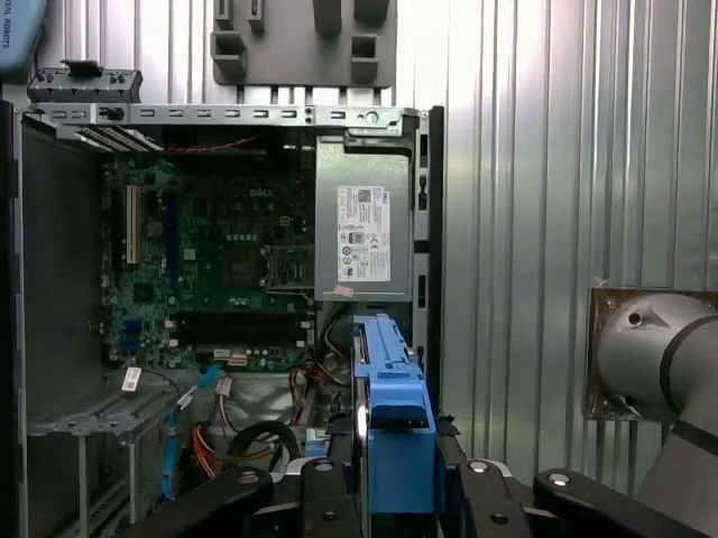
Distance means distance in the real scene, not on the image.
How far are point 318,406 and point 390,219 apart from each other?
0.229 meters

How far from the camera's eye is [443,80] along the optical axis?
51.5 cm

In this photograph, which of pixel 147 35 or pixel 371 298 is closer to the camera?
pixel 371 298

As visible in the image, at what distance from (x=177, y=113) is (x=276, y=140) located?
8.0cm

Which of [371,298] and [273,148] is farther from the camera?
[273,148]

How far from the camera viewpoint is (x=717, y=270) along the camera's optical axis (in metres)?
0.530

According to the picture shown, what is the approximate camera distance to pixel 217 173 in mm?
494

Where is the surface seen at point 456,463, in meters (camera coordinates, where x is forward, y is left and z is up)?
(0.120, -0.027, -0.052)

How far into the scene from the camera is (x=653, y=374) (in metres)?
0.448

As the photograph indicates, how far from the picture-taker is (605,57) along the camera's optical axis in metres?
0.520

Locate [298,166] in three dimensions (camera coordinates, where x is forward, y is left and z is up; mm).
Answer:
(465, 63, 113)

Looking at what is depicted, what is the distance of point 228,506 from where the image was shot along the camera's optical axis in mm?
96

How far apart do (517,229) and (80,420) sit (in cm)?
48.5

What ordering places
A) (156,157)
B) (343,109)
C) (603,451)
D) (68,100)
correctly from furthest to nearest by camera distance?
(603,451), (156,157), (68,100), (343,109)

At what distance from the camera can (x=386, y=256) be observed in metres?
0.360

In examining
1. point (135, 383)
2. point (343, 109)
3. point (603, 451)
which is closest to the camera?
point (343, 109)

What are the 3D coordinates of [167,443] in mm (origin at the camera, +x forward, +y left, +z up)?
(442, 192, -169)

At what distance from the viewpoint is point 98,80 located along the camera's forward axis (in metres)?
0.380

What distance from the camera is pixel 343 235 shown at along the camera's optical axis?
0.360 meters

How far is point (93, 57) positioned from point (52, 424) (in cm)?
40.0

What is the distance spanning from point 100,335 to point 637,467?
0.651m

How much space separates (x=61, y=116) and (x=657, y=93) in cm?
62.2

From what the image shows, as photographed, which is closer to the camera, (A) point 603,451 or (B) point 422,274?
(B) point 422,274
